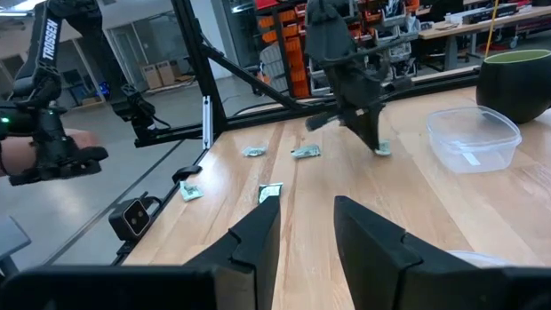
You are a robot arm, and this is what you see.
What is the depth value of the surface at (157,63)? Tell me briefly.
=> Estimated at 452.2cm.
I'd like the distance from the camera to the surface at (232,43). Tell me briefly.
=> Looks like 458.4cm.
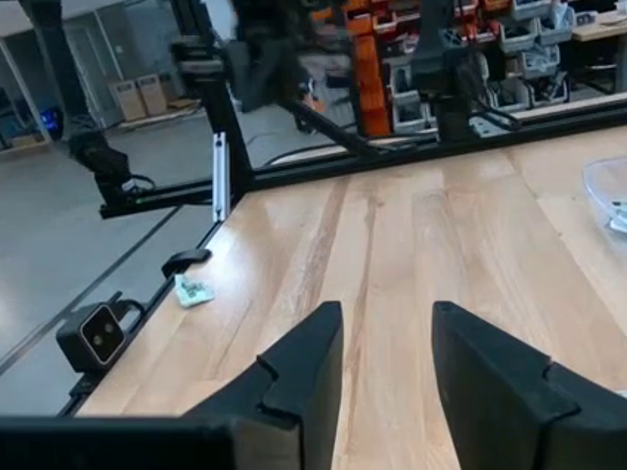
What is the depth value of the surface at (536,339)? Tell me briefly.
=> Estimated at 33.0cm.
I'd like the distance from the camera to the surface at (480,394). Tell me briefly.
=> Looks like 7.6cm.
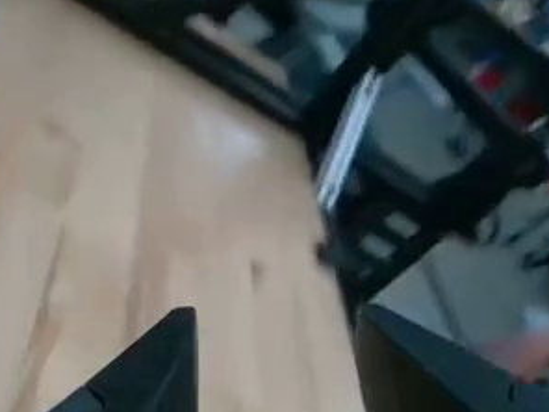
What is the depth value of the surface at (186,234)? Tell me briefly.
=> Estimated at 42.1cm.
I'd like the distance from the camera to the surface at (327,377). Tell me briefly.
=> Looks like 41.0cm.
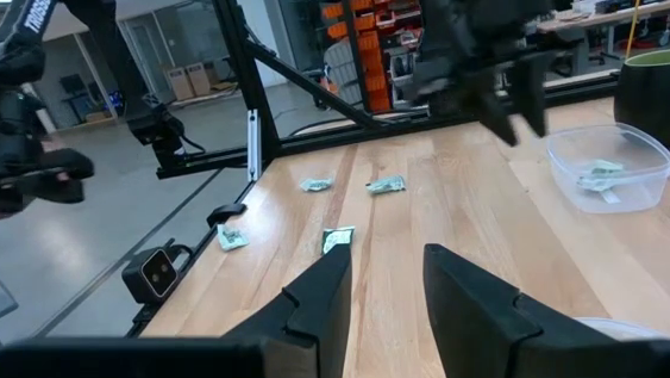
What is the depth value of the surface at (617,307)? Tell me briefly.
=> Estimated at 27.6cm.
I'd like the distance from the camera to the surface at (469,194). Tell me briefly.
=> Looks like 47.7cm.
